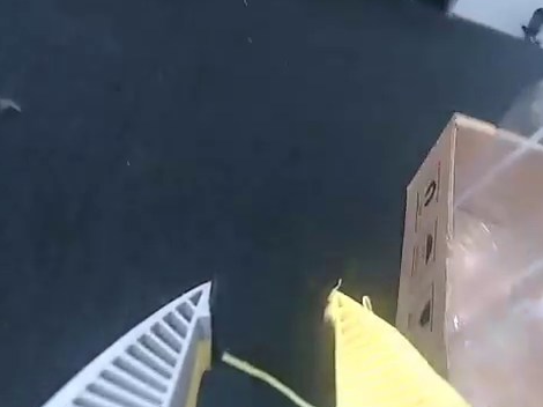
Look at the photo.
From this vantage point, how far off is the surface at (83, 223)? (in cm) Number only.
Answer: 22.3
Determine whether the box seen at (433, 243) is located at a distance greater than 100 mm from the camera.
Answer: Yes
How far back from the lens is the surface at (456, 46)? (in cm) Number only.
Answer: 37.2
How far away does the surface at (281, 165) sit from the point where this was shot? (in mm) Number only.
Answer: 268
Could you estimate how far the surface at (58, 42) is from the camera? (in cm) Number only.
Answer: 28.4
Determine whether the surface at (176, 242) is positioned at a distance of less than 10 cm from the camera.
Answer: No
